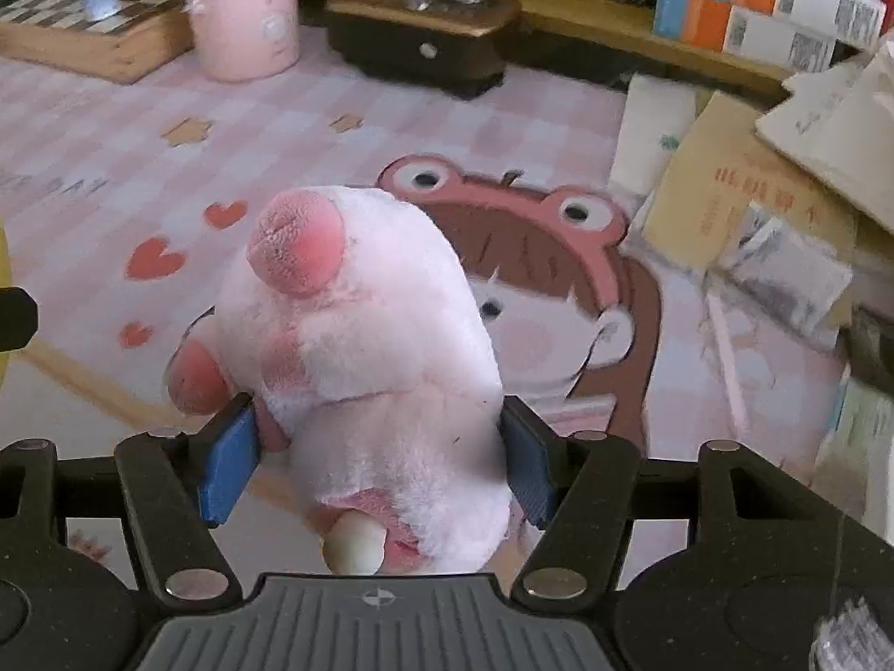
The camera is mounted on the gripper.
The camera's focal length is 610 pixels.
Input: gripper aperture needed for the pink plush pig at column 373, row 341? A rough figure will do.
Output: 0.05 meters.
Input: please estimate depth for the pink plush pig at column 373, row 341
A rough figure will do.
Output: 0.11 meters.
